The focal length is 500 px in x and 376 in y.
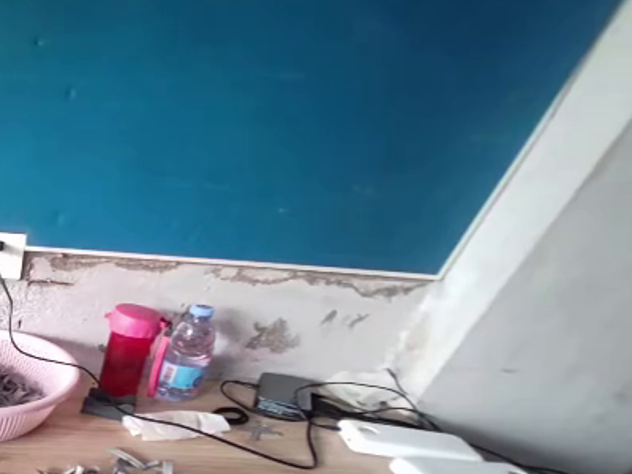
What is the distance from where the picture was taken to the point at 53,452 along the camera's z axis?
0.494 meters

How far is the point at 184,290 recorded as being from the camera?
780mm

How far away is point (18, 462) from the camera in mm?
450

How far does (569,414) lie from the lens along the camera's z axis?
108.8cm

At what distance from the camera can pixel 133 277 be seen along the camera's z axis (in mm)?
734

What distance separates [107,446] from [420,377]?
532 millimetres

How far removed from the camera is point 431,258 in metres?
0.955

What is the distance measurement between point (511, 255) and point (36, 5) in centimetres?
71.5

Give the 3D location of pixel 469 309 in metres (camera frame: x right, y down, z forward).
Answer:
(0.199, 0.142, 0.923)

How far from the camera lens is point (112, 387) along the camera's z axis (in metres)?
0.688

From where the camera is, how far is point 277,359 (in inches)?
35.65

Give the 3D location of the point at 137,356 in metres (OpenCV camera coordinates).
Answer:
(-0.207, 0.206, 0.688)

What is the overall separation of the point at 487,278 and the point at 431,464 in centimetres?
34.7

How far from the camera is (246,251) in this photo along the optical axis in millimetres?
809

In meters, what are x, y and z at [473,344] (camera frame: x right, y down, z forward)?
(0.212, 0.211, 0.926)
